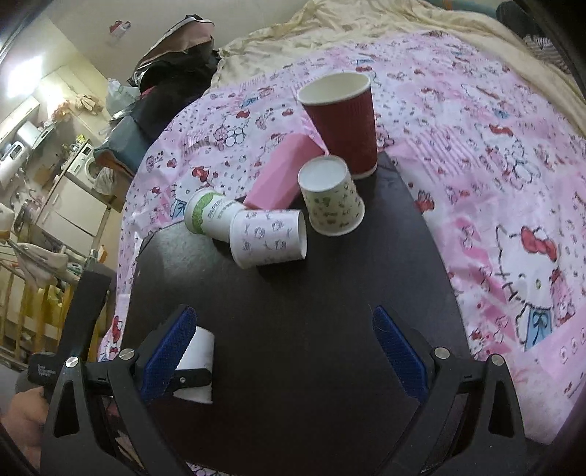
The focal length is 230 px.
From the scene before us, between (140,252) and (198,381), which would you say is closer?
(198,381)

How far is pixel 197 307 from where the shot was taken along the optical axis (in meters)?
0.28

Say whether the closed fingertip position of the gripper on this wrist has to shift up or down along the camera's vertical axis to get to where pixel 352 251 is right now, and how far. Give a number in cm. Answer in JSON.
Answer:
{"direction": "up", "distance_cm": 2.8}

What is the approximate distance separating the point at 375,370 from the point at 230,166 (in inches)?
16.31

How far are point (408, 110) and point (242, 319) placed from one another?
1.331 ft

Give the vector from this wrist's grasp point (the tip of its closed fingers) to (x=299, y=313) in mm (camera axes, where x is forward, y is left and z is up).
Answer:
(100, -15, -37)

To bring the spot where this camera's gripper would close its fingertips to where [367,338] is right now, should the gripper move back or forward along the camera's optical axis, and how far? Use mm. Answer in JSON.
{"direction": "forward", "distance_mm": 60}

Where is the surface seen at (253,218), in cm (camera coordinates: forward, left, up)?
(23.5, 3.2, 2.6)

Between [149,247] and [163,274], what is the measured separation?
9.9 centimetres

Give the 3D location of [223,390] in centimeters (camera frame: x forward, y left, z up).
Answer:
(21.3, 6.9, -16.8)

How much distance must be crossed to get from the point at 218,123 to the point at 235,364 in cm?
56.4

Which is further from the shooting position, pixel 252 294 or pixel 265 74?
pixel 265 74

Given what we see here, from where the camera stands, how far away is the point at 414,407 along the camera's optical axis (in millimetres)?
135

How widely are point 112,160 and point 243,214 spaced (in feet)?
1.73

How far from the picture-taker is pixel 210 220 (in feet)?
0.91

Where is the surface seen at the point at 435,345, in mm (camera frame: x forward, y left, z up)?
(158, -139, -94)

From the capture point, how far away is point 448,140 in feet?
0.76

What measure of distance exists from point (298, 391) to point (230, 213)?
214 millimetres

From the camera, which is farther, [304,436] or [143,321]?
[143,321]

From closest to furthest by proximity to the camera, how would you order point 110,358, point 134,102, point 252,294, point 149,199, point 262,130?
point 252,294 → point 110,358 → point 262,130 → point 149,199 → point 134,102

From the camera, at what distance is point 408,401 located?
0.14 metres

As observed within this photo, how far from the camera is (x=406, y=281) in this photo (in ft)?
0.66

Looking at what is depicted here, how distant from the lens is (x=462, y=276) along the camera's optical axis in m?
0.17

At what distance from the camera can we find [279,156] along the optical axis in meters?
0.28

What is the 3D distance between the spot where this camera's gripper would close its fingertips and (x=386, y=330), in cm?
6.1

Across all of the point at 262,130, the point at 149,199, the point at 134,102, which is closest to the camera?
the point at 262,130

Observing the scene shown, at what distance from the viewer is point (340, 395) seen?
0.557 ft
